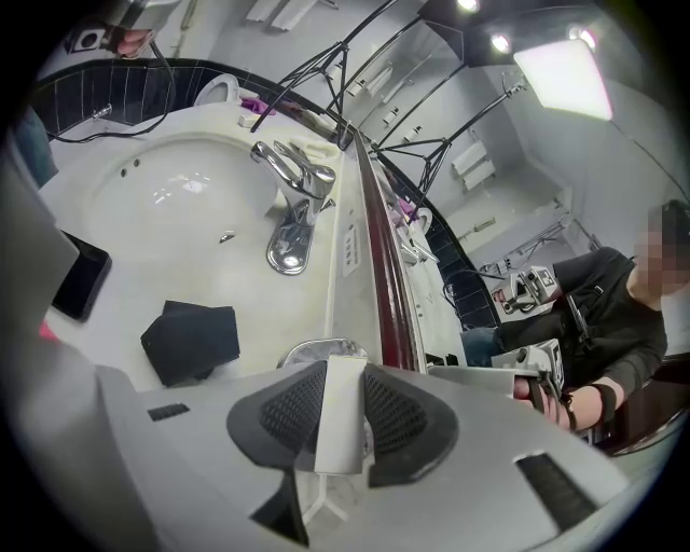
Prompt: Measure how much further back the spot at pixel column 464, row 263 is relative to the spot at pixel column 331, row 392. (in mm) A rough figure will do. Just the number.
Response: 1429

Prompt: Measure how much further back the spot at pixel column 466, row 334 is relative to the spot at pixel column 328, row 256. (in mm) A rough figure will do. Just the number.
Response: 321

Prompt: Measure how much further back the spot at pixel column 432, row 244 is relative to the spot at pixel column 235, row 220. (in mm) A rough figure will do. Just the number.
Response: 1538

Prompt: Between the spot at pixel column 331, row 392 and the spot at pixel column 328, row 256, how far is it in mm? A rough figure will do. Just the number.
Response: 245

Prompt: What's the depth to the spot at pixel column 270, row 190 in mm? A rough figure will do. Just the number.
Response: 298

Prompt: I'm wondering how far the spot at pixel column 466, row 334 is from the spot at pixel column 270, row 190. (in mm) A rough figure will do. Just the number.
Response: 892

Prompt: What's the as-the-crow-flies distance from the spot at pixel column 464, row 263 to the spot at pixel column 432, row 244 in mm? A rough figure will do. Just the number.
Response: 420

